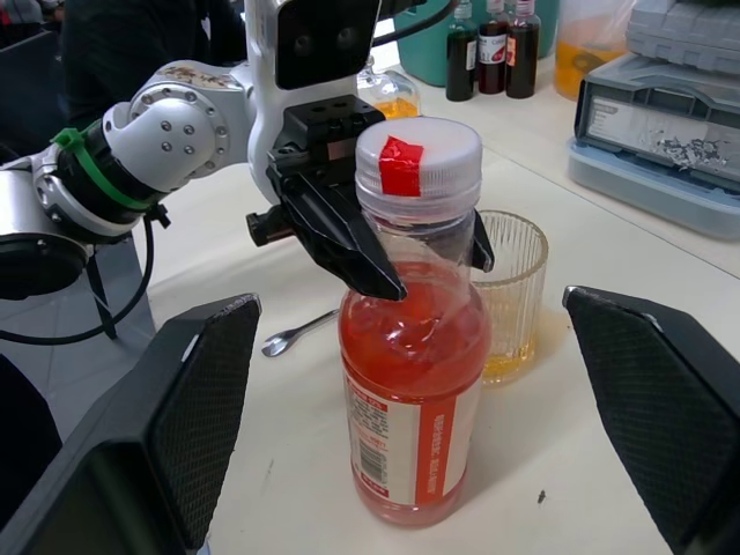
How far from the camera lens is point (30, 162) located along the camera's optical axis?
0.282 metres

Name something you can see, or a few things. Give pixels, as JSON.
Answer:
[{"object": "ribbed glass", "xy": [511, 290]}]

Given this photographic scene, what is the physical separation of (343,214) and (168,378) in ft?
0.353

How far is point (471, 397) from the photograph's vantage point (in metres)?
0.179

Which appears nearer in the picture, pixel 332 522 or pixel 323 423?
pixel 332 522

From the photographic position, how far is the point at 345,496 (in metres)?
0.247

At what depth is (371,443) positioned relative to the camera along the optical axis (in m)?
0.193

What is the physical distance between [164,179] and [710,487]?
0.921ft

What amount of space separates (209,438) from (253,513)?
203 millimetres

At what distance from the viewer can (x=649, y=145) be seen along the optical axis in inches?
15.45

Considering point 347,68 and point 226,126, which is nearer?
point 347,68

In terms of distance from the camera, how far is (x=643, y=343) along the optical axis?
7.5 centimetres

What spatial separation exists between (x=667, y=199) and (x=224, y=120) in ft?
1.135

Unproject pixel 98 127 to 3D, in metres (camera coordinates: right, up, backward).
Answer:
(-0.156, 0.083, -0.260)

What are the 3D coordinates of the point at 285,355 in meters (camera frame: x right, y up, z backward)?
(-0.062, -0.060, -0.327)

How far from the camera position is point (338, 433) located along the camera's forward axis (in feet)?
0.905

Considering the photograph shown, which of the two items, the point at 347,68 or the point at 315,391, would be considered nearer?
the point at 347,68

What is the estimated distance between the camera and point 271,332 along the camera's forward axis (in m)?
0.347
